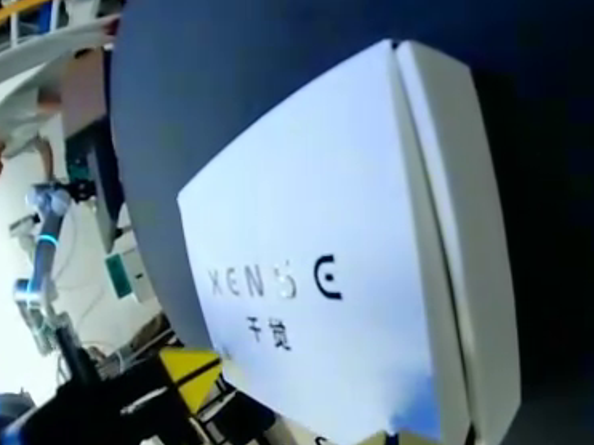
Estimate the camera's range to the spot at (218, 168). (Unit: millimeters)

roughly 173 mm

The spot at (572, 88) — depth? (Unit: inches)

roughly 2.8 in

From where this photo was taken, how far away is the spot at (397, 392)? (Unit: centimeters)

roughly 9.0 cm

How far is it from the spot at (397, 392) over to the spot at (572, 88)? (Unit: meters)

roughly 0.112 m

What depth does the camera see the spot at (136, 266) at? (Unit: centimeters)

roughly 258.3 cm

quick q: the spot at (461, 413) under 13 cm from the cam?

yes

